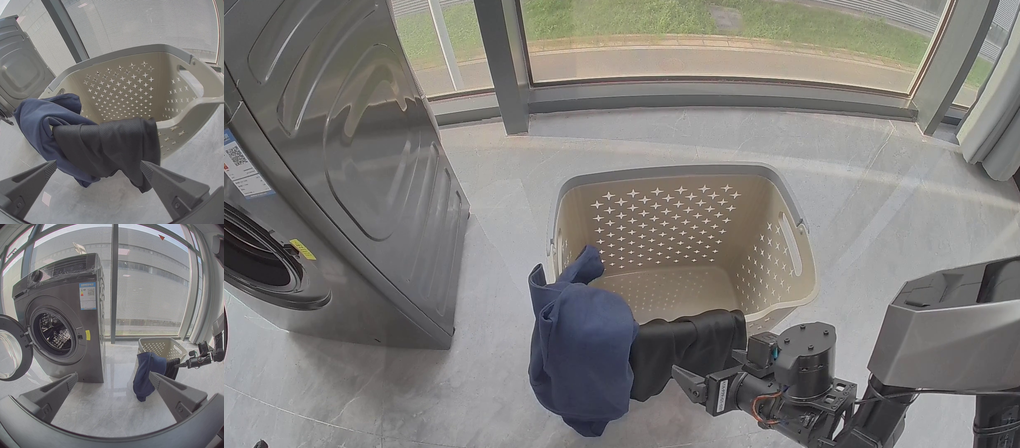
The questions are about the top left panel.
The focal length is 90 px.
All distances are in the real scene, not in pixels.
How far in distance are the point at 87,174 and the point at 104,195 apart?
0.564 feet

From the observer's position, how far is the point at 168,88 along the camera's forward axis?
0.27 meters

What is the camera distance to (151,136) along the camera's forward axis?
99mm

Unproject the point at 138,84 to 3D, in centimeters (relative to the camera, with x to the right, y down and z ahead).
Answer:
(9.8, -10.2, 32.9)

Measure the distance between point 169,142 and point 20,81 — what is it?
63.1 centimetres

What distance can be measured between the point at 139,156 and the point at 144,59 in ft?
0.91

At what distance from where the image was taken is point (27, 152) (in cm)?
50.3

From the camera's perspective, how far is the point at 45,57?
2.486 feet

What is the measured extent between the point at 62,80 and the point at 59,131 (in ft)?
0.75

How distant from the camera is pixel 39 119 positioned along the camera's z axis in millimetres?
110

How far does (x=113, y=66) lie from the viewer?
28.8cm

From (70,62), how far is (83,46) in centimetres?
22.3

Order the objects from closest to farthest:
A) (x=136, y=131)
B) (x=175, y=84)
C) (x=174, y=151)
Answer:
(x=136, y=131) → (x=174, y=151) → (x=175, y=84)

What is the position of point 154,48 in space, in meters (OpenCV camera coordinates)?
(0.134, -0.187, 0.229)

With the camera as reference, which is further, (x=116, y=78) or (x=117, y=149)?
(x=116, y=78)

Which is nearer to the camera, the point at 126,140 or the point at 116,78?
the point at 126,140

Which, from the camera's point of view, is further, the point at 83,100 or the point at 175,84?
the point at 83,100

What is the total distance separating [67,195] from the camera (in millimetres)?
284

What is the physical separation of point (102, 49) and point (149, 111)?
0.72 metres

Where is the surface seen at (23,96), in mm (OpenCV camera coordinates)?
(-448, -90, 320)

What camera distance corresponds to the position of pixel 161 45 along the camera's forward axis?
0.702ft

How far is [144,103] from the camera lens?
39.0 centimetres

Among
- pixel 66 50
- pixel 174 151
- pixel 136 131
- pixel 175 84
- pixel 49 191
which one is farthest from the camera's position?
pixel 66 50
